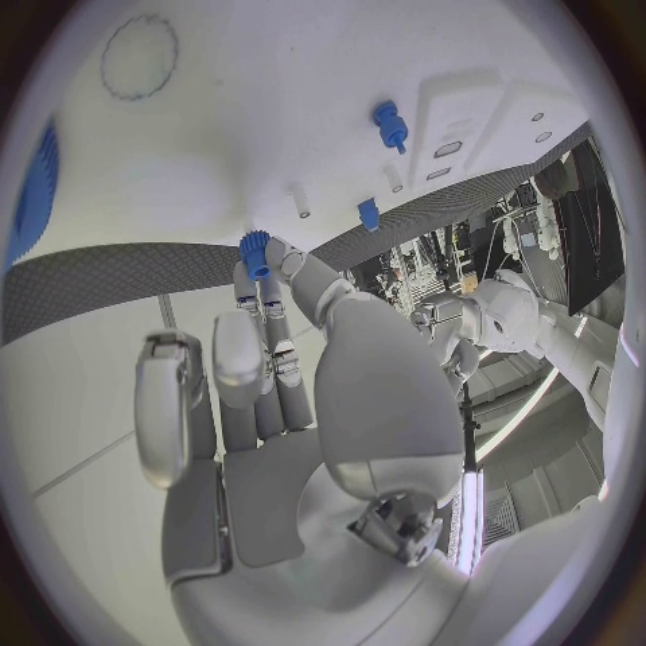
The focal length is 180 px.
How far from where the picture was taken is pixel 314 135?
0.252 feet

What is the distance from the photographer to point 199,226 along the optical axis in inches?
4.26

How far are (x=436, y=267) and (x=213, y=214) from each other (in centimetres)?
77.6

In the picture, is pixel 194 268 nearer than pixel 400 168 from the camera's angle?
No

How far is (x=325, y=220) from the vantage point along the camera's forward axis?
19.3 cm

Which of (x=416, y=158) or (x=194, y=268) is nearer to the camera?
(x=416, y=158)

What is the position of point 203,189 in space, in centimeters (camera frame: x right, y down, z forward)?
(-6.3, -6.0, 7.9)

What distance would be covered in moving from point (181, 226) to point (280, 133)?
3.21 inches

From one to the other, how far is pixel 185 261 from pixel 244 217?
0.08 m

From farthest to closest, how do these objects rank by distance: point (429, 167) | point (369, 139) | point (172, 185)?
point (429, 167), point (369, 139), point (172, 185)

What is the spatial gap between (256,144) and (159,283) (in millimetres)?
176

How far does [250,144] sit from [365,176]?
0.10m

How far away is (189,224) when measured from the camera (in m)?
0.10

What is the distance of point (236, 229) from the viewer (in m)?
0.14

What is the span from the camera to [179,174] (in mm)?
61

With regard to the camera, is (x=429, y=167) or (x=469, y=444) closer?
(x=429, y=167)

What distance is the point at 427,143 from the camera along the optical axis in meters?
0.09

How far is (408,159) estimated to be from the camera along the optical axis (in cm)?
11.4

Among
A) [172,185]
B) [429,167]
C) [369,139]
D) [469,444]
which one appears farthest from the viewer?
[469,444]

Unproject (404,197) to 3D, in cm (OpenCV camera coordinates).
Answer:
(11.0, -12.7, 19.3)

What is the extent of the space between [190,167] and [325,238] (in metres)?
0.21

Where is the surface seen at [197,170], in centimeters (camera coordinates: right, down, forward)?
(-5.8, -6.0, 6.6)

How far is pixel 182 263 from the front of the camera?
15.0 cm
